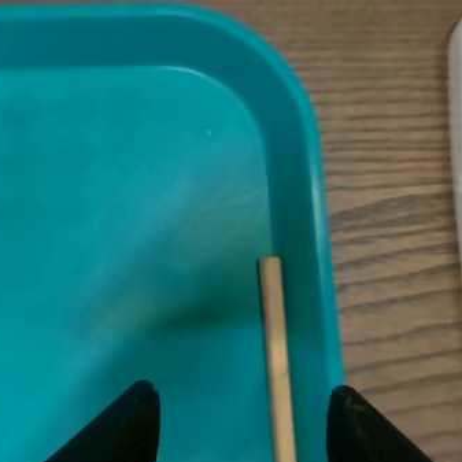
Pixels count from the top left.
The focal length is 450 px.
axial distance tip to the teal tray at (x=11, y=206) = 7 cm.
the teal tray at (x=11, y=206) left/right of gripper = Left.
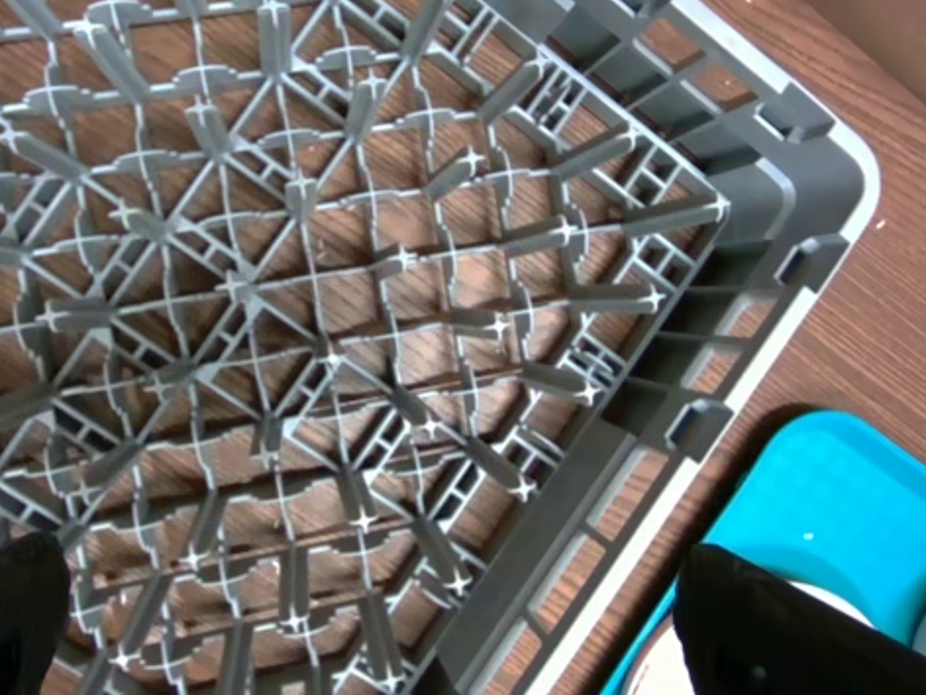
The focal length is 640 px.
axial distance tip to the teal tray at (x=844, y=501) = 25 cm.
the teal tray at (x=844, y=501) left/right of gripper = Right.
